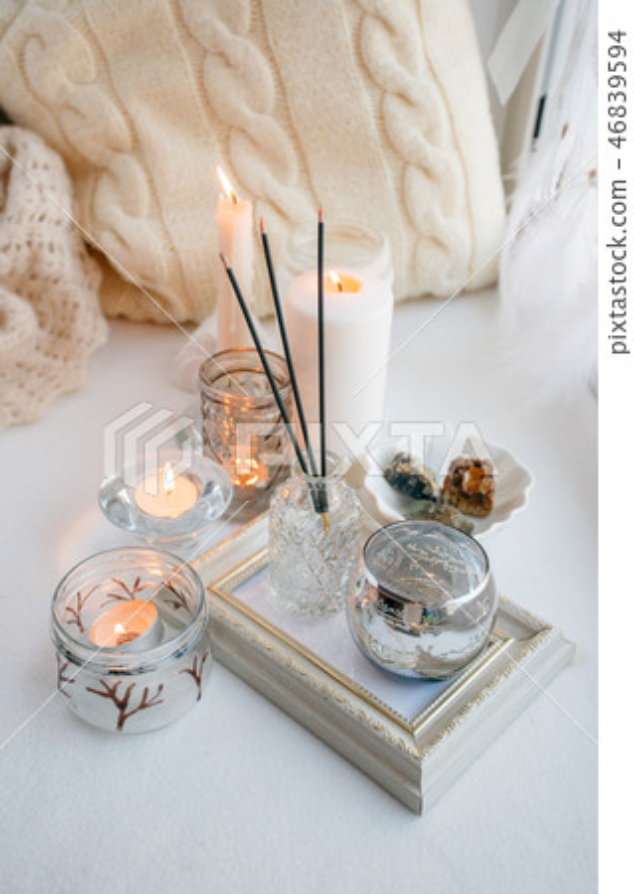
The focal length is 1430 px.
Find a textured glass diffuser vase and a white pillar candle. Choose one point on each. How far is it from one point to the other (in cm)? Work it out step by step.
Textured glass diffuser vase: pixel (313, 543), depth: about 86.8 cm
White pillar candle: pixel (342, 346), depth: about 96.5 cm
Offset across the image: about 12.8 cm
Depth offset = 96.5 - 86.8 = 9.7 cm
Straight-line distance = sqrt(offset across the image^2 + depth offset^2) = sqrt(12.8^2 + 9.7^2) = 16.1 cm
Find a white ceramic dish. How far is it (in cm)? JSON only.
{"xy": [402, 505], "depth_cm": 94.3}
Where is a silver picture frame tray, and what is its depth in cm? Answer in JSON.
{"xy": [368, 696], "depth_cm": 81.8}
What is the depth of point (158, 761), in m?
0.820
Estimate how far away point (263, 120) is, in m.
1.088
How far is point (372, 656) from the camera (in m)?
0.825
